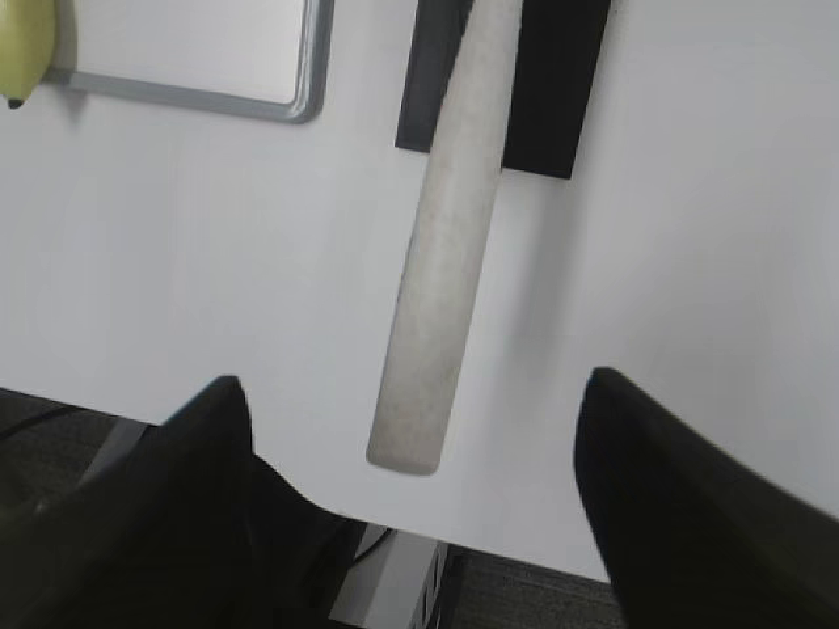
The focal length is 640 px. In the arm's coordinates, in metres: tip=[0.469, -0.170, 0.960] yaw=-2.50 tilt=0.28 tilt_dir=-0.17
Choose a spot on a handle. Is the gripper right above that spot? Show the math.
Handle: pixel (438, 300)
Going straight down, the gripper lands at: (437, 372)
Gap right in the image ≈ -0.001 m
Gap up in the image ≈ 0.017 m
Image right, in the arm's axes = (cos(yaw), sin(yaw)) = (cos(-2.50), sin(-2.50)) = (-0.801, -0.598)
Image up, in the arm's axes = (-sin(yaw), cos(yaw)) = (0.598, -0.801)
Move = gap right × image right + gap up × image up = -0.001 × (-0.801, -0.598) + 0.017 × (0.598, -0.801) = (0.011, -0.013) m
New position = tip + move = (0.469, -0.170) + (0.011, -0.013) = (0.480, -0.183) m
Length of the move = √(0.011² + (-0.013)²) = 0.017 m
Lined up (within 0.02 m)? 0.017 < 0.02, so yes
